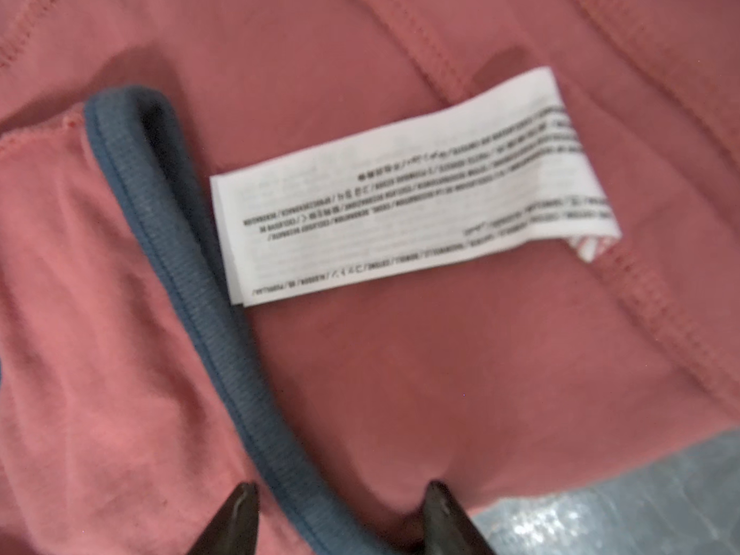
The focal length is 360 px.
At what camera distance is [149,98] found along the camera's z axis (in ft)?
0.29

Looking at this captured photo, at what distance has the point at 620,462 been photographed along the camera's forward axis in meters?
0.09

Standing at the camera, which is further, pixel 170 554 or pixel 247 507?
pixel 170 554

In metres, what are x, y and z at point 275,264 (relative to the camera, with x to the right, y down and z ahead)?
(-0.024, -0.003, 0.090)

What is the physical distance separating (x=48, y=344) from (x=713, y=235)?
0.17 meters

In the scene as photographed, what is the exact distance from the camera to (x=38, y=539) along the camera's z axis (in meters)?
0.10

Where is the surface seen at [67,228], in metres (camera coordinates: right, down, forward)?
(-0.081, -0.012, 0.091)

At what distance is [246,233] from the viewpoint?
0.09 m

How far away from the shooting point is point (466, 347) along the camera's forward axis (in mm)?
85

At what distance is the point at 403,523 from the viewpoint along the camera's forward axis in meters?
0.09

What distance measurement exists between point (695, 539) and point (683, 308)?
65 mm

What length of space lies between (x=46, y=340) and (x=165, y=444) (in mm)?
46

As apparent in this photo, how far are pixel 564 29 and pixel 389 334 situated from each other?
0.07 m

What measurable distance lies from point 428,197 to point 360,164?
18 mm

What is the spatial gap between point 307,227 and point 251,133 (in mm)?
27

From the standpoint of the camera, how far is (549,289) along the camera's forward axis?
8.3cm

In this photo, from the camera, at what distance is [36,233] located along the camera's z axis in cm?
9.3

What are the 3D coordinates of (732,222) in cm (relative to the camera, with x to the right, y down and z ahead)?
(7.7, -1.1, 8.2)

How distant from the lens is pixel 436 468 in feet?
0.29
